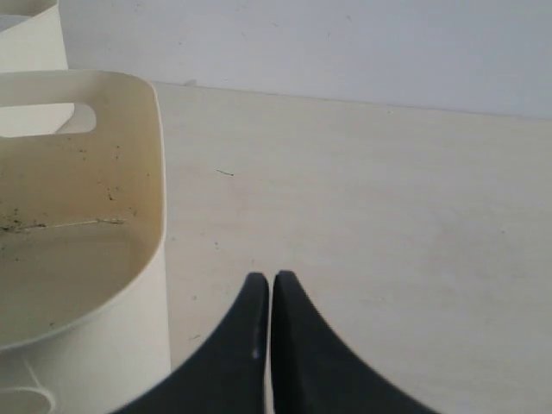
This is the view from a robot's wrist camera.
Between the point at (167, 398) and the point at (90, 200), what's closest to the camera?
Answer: The point at (167, 398)
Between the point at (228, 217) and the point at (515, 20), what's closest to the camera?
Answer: The point at (228, 217)
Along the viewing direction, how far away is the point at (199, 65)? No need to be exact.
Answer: 642 millimeters
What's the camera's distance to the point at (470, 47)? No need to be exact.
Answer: 570 millimeters
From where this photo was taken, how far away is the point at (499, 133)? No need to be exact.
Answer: 580 millimeters
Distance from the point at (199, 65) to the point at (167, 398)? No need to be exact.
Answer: 626 millimeters
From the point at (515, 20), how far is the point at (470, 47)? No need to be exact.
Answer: 58 millimeters
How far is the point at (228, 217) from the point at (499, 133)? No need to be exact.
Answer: 399 millimeters
